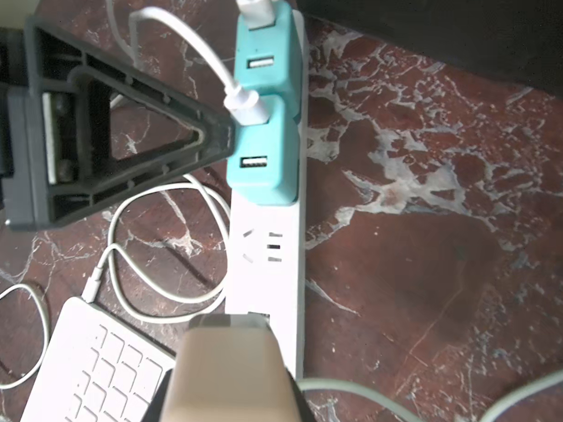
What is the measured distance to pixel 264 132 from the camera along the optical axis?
0.136 m

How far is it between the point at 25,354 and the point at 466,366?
0.304m

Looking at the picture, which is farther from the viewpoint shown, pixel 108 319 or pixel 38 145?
pixel 108 319

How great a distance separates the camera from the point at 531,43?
0.512 feet

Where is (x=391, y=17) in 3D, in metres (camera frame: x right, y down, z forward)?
(0.056, -0.097, 0.179)

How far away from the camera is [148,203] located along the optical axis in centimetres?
21.9

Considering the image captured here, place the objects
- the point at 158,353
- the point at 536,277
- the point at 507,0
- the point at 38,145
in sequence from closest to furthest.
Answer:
the point at 38,145 → the point at 507,0 → the point at 536,277 → the point at 158,353

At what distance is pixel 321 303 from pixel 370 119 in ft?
0.353

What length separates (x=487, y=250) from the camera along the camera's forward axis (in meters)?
0.180

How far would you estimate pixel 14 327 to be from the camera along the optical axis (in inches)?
8.88

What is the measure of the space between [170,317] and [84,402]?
8.7cm

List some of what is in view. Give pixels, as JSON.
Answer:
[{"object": "beige charger block", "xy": [229, 395]}]

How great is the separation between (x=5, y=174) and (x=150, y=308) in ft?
0.462

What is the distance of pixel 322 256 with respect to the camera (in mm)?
194

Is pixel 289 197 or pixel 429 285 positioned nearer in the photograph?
pixel 289 197

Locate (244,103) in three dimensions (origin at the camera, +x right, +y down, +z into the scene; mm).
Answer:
(-16, -41, 126)

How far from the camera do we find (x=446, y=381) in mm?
174

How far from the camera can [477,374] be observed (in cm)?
17.3
